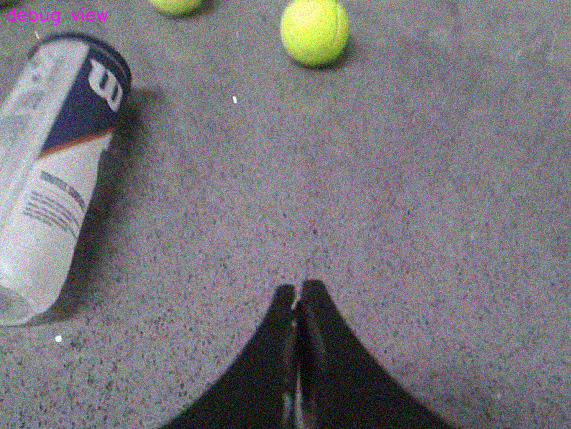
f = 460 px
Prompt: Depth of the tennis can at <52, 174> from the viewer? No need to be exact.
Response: 295 mm, roughly.

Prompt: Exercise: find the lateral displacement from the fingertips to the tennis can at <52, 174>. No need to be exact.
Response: Probably 159 mm left.

